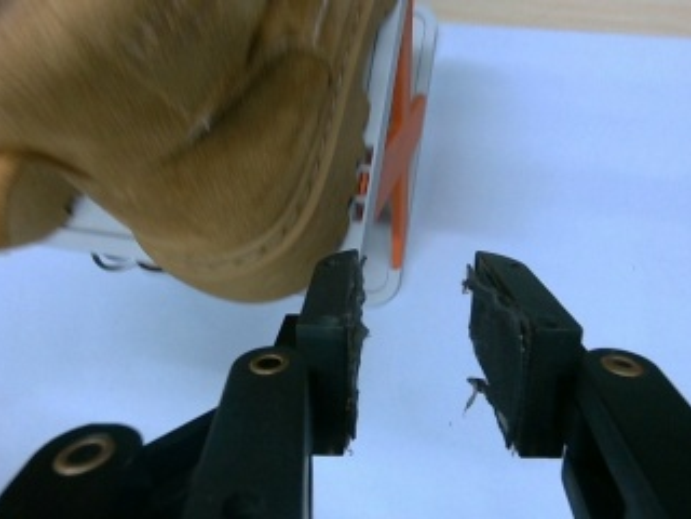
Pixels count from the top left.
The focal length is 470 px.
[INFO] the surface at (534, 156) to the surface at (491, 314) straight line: 32.0cm
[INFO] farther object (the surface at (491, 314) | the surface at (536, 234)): The surface at (536, 234)
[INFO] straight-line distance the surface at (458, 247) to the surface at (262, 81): 24.6cm
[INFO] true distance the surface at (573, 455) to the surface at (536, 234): 31.3cm
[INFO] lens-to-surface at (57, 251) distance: 44.6cm
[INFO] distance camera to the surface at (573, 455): 7.1cm
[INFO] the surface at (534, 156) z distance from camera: 36.7cm
